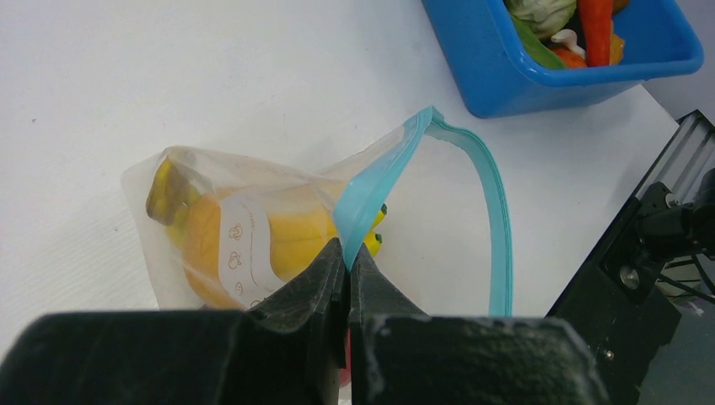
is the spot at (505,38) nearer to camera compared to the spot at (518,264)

yes

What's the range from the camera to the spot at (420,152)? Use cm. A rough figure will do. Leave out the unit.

43

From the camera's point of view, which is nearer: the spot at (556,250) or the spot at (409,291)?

spot at (409,291)

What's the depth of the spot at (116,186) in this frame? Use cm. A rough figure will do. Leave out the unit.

33

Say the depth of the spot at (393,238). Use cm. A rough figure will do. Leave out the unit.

39

